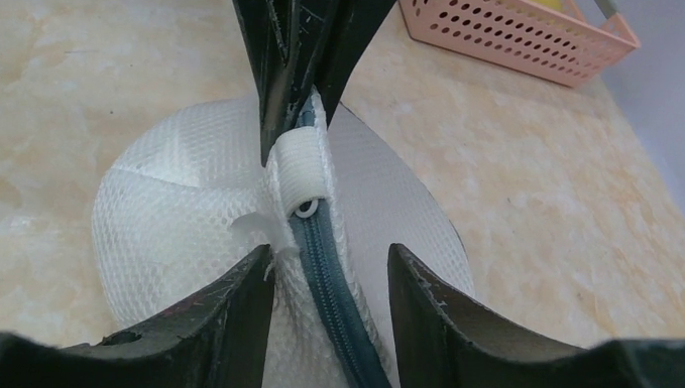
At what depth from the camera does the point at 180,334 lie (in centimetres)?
7.7

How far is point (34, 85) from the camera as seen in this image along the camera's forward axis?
9.86 inches

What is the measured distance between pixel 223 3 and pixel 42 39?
0.138 m

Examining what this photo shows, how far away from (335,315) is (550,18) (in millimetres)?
449

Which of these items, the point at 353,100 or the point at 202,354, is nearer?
the point at 202,354

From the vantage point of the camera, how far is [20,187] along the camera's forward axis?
220 millimetres

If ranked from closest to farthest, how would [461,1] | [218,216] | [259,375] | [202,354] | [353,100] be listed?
[202,354] → [259,375] → [218,216] → [353,100] → [461,1]

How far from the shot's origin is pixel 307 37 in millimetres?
131

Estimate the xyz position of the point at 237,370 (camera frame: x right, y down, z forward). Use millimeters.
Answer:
(-23, 39, 96)

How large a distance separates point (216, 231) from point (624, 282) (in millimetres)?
405

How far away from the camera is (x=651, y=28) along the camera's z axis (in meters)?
0.600

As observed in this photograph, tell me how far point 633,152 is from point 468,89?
0.884ft

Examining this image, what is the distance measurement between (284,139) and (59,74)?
0.210 m

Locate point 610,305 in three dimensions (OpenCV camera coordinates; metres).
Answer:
(0.238, 0.099, 0.382)

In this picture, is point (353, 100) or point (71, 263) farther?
point (353, 100)

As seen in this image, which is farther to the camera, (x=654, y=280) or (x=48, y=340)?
(x=654, y=280)

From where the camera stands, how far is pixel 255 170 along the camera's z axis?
185mm

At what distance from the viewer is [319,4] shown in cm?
12.7

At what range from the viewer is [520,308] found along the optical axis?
33.1 cm

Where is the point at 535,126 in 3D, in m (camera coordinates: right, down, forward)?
(0.212, -0.074, 0.479)

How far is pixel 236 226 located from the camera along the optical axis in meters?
0.163

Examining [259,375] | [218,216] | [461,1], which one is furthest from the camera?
[461,1]

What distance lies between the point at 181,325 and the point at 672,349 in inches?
2.99
